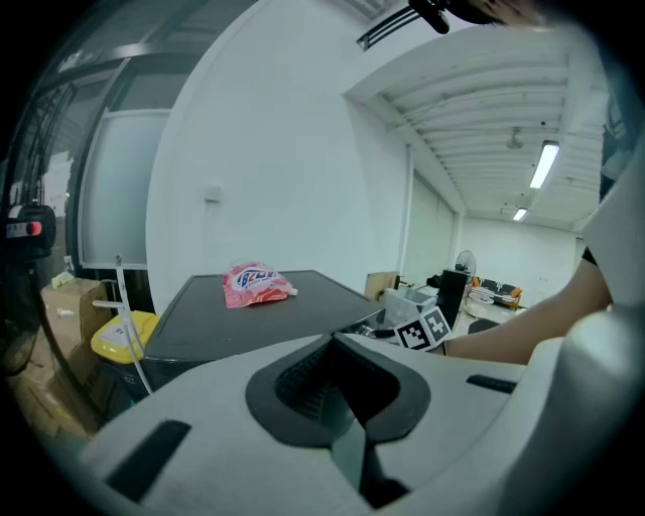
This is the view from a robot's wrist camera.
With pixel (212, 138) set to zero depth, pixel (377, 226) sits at eighty-nine centimetres.
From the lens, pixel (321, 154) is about one hundred two centimetres away.
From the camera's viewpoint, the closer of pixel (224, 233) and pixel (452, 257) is pixel (224, 233).
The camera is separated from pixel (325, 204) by one hundred twelve centimetres.
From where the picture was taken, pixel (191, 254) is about seventy centimetres away.
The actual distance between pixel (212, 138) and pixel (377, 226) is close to one hundred fifty-one centimetres.
